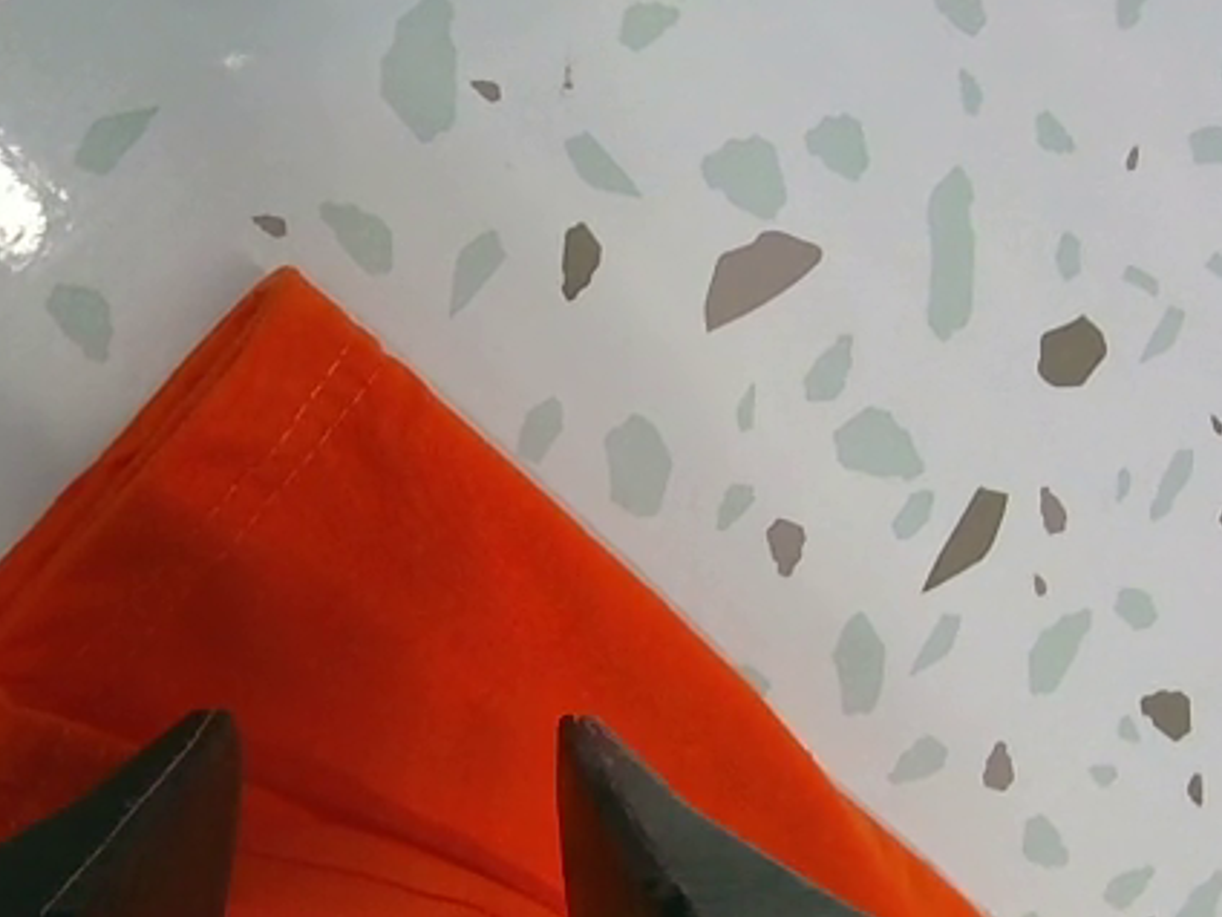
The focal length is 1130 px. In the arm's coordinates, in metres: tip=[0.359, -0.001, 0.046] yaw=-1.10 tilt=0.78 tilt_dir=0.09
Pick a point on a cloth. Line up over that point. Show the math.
Cloth: pixel (301, 549)
Going straight down, the gripper lands at: (332, 681)
Error right in the picture ≈ -0.006 m
Error up in the picture ≈ 0.022 m
Picture right, in the arm's axes = (cos(yaw), sin(yaw)) = (cos(-1.10), sin(-1.10)) = (0.454, -0.891)
Picture up, in the arm's axes = (-sin(yaw), cos(yaw)) = (0.891, 0.454)
Move = error right * picture right + error up * picture up = -0.006 * (0.454, -0.891) + 0.022 * (0.891, 0.454) = (0.017, 0.015) m
Goal = tip + move = (0.359, -0.001) + (0.017, 0.015) = (0.376, 0.014) m
Distance to move = sqrt(0.017^2 + 0.015^2) = 0.023 m
Lined up before moving (within 0.02 m)? 0.023 >= 0.02, so no
